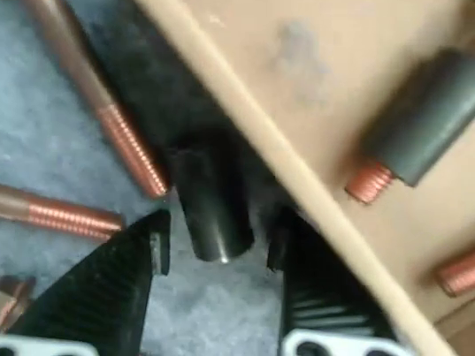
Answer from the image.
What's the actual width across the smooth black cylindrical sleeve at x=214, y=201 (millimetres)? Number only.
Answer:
18
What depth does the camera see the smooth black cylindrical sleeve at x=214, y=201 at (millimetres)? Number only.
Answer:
104
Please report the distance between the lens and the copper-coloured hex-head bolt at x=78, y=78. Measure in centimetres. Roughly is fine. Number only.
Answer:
10
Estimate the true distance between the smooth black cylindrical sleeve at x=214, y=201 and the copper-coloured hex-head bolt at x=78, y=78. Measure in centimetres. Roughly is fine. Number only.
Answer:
5
